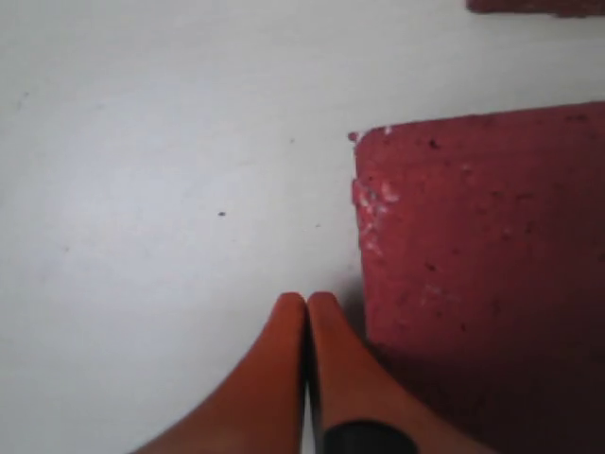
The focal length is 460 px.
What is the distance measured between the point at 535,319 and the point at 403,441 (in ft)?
0.153

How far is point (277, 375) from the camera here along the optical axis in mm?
79

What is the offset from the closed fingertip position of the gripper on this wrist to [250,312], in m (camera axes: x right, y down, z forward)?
(-0.017, 0.001, 0.024)

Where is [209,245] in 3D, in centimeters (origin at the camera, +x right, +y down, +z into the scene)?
(-2.8, 1.2, 14.5)

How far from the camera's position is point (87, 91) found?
0.149 m

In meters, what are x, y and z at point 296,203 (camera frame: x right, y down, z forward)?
(-0.001, -0.001, 0.142)

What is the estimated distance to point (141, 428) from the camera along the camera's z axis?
0.146 metres

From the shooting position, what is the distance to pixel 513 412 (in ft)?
0.304

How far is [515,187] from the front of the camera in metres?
0.093

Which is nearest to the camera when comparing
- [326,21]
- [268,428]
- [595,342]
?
[268,428]

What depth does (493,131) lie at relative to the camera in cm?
9.5

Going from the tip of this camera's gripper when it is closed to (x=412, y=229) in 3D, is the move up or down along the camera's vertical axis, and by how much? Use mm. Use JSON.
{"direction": "up", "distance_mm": 27}

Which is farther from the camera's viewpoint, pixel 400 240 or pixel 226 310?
pixel 226 310

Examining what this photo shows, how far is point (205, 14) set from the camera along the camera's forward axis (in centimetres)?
14.5

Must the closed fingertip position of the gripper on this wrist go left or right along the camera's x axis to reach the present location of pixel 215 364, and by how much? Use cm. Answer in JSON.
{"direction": "left", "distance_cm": 2.8}

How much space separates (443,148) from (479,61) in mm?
56

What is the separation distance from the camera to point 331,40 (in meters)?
0.141

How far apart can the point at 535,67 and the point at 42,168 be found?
15.4cm

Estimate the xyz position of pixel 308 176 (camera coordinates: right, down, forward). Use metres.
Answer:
(0.002, -0.009, 0.142)

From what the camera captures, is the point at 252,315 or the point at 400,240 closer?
the point at 400,240

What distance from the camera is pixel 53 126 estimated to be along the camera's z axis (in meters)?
0.150

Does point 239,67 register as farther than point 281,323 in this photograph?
Yes

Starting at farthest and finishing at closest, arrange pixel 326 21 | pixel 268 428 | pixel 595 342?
pixel 326 21 → pixel 595 342 → pixel 268 428

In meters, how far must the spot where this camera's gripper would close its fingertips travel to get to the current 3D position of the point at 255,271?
0.031

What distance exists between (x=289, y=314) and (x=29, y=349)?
0.327 feet

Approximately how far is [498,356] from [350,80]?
8.6 centimetres

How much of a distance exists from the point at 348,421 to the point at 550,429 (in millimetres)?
52
